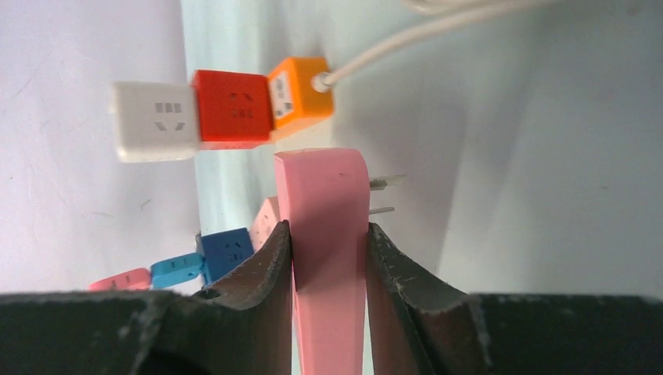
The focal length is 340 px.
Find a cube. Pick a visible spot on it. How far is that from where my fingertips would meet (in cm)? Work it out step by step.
Where the fingertips would meet: pixel (333, 227), depth ≈ 14.9 cm
Cube: pixel (235, 119), depth ≈ 28.2 cm
Ahead = object depth − fingertip depth = 28.2 − 14.9 = 13.3 cm
Right of the fingertips ≈ -8.2 cm
Down from the fingertips ≈ -7.6 cm
Total distance = √(ahead² + right² + down²) = √(13.3² + (-8.2)² + (-7.6)²) = 17.4 cm
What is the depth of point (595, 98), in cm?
12.5
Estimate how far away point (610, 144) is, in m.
0.12
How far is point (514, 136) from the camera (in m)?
0.15
